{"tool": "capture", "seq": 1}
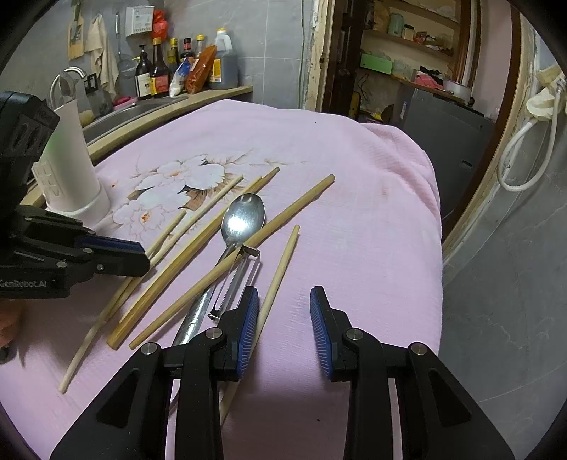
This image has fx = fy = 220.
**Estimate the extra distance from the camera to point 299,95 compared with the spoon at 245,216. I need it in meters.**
About 0.471 metres further away.

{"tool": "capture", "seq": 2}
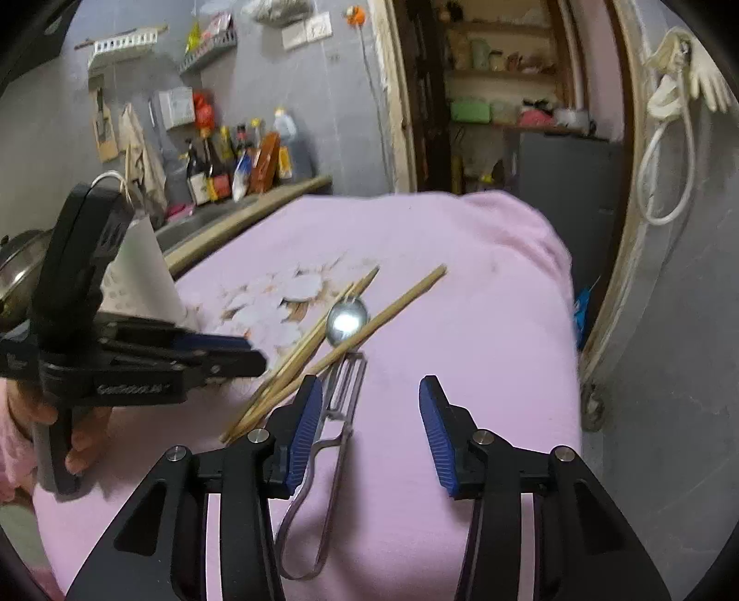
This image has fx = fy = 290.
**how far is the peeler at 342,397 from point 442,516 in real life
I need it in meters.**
~0.096 metres

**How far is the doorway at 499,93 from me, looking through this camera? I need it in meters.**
1.308 metres.

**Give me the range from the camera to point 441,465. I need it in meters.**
The depth is 0.080 metres.

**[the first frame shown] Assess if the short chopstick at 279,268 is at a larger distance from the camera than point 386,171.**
no

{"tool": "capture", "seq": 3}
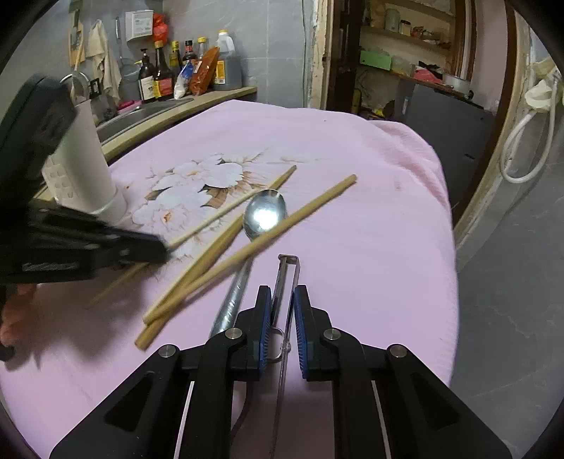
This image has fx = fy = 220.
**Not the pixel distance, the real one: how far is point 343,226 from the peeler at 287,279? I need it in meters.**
roughly 0.068 metres

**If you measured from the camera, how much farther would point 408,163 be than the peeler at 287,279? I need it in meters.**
Looks like 0.096 metres.

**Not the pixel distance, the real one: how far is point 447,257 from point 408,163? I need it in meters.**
Best guess: 0.146 metres.

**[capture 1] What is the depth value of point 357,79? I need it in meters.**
Somewhere near 1.408 metres.

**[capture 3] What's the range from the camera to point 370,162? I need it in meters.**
I'd say 0.247 metres.

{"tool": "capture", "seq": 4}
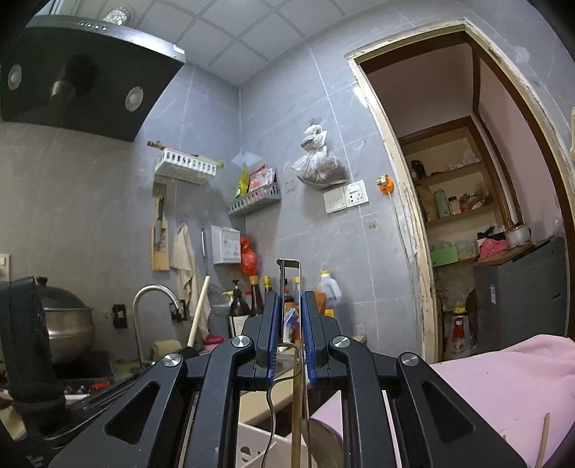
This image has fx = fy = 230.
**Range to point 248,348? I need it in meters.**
0.073 metres, roughly.

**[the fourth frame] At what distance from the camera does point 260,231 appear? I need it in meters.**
Point 260,231 sits about 1.063 metres away.

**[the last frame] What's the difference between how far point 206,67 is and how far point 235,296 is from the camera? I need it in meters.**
About 0.265 metres.

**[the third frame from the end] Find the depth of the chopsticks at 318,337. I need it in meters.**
Around 0.224 metres.

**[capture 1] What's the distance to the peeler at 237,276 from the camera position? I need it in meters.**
Roughly 0.141 metres.

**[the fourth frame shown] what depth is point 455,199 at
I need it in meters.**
Depth: 1.552 metres.

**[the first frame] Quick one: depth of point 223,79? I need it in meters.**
Around 0.592 metres.

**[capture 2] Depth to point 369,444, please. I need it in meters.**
The camera is 0.143 metres from point 369,444.

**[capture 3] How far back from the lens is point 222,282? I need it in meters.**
Estimated at 0.141 metres.

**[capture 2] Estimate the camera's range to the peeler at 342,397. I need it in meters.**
It's roughly 0.174 metres from the lens.

